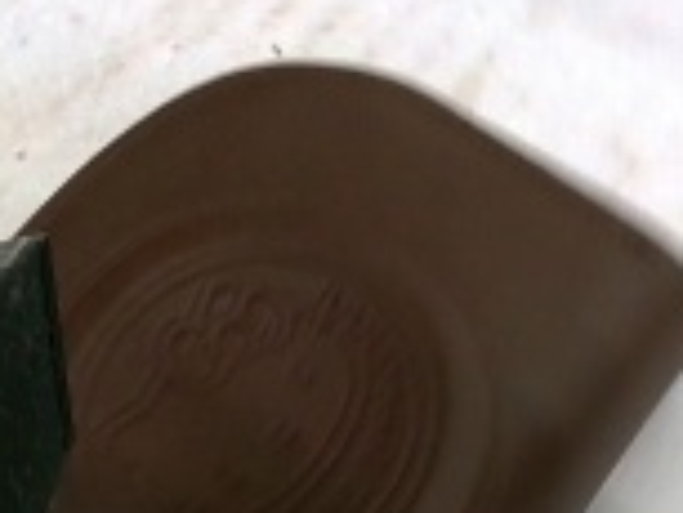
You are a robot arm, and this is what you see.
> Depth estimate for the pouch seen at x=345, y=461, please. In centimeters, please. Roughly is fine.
about 10 centimetres
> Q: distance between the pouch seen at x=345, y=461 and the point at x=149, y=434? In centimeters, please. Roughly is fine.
about 3 centimetres
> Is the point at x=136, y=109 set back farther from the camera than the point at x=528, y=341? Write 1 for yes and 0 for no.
1
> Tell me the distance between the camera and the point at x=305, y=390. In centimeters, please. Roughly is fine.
about 11 centimetres
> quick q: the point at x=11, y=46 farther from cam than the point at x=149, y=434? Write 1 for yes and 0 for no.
1
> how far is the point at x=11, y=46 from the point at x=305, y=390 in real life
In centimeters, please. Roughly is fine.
about 13 centimetres
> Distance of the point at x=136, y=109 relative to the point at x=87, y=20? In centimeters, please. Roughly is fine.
about 3 centimetres
